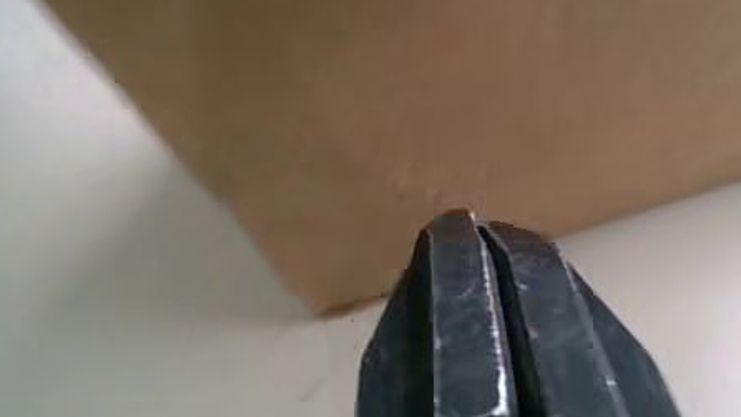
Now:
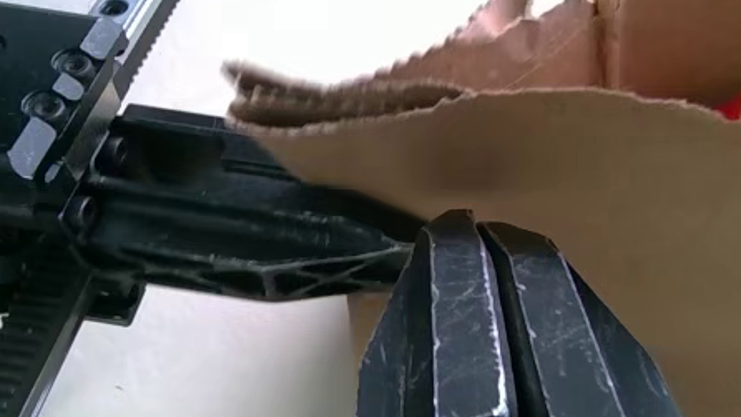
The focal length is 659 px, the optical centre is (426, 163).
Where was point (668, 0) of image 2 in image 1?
out of view
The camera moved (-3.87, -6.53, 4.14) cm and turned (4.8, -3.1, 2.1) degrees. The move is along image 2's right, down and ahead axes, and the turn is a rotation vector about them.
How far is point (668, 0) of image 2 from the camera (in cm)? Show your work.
Same point in image 1: out of view, so can't triangulate
Depth by eye ≈ 11.6 cm
